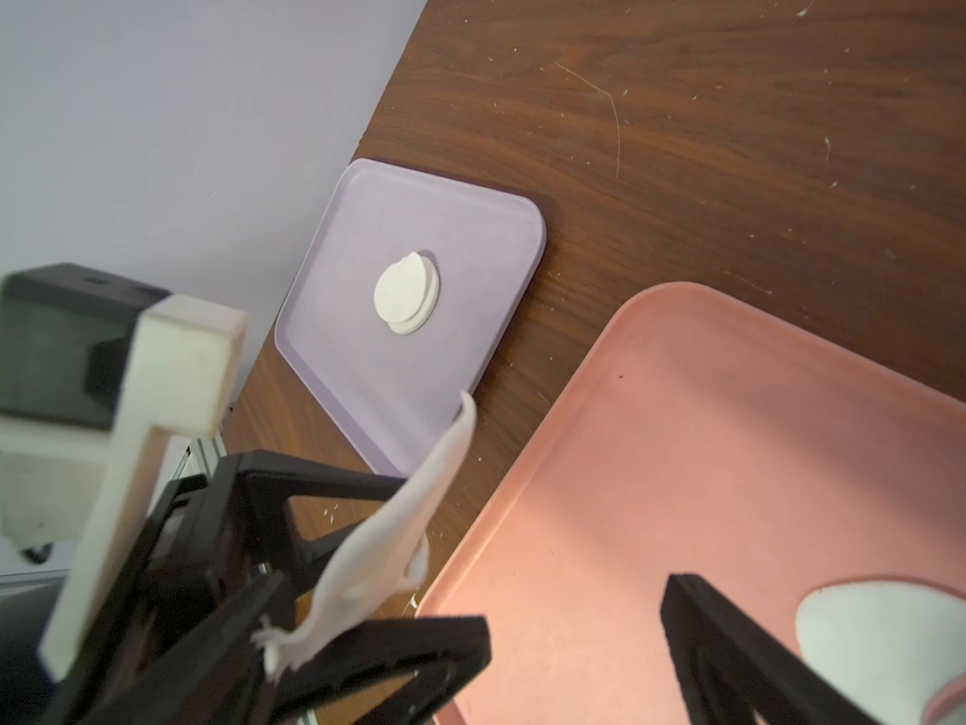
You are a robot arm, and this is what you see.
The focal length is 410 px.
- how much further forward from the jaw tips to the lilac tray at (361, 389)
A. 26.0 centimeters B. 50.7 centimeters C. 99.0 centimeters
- A
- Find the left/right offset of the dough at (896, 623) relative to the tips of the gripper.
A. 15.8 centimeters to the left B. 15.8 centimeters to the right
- B
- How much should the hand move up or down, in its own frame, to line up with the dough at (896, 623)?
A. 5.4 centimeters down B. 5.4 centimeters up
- A
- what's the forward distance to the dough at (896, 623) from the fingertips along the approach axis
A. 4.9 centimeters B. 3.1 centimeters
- B
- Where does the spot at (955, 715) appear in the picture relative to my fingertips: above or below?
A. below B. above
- A
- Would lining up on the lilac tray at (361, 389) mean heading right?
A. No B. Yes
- A
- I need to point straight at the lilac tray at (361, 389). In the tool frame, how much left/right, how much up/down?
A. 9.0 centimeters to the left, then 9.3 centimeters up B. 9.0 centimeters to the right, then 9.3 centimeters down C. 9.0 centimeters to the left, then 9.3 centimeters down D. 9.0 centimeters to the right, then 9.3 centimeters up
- C
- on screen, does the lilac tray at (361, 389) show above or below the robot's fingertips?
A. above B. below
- A
